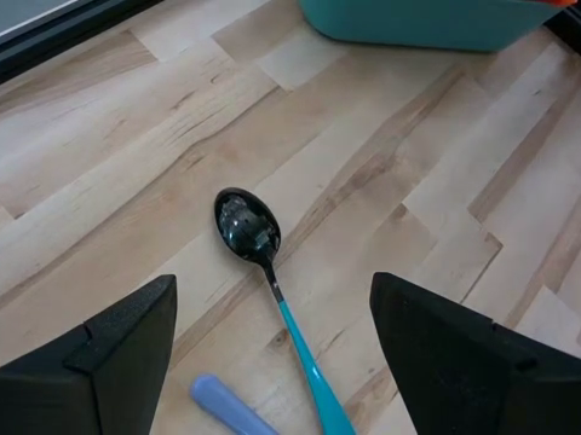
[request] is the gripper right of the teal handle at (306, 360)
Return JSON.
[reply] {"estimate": false}
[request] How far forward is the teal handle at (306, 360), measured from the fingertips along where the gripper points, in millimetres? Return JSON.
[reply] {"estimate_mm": 117}
